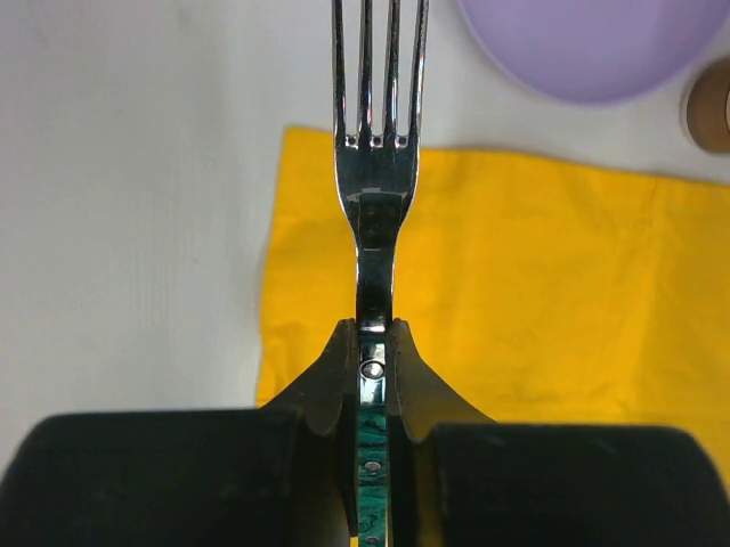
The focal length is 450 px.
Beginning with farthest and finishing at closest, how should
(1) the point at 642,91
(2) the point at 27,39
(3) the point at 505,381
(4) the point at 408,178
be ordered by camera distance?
(3) the point at 505,381 > (1) the point at 642,91 > (2) the point at 27,39 > (4) the point at 408,178

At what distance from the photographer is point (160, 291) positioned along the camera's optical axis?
294mm

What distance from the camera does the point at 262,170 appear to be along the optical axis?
28.7 centimetres

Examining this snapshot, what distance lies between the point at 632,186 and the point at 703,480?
0.343 m

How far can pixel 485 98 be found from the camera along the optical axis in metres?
0.295

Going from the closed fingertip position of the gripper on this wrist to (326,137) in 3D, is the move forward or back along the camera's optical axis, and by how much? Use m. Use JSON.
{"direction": "forward", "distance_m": 0.138}

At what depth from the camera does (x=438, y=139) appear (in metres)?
0.297

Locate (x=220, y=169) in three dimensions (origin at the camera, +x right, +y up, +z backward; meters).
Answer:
(-0.096, 0.067, -0.283)

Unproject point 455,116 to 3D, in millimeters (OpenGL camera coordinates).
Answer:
(56, 105, -295)

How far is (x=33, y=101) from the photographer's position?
260mm

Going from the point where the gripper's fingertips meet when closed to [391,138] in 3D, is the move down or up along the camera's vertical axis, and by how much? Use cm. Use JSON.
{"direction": "up", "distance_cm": 5.8}

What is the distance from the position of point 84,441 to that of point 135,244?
0.286 meters

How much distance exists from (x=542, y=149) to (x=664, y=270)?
139mm

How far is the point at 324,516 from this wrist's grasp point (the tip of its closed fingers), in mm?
97

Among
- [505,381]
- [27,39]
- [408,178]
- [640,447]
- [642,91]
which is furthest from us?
[505,381]

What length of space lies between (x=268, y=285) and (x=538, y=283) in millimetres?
195

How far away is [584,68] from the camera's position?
29.7 cm

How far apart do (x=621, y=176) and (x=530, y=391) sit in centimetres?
17.4

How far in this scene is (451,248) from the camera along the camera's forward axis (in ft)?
1.023

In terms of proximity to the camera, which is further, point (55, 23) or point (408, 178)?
point (55, 23)

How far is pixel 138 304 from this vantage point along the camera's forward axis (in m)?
0.294

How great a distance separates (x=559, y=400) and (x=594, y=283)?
0.097m

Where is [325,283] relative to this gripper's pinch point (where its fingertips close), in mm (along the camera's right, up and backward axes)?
(-32, 13, -156)

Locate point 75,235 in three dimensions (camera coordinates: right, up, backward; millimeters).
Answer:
(-187, 25, -280)

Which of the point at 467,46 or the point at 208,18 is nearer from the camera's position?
the point at 208,18

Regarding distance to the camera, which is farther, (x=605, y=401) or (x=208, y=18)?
(x=605, y=401)

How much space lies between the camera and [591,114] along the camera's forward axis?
0.307 metres
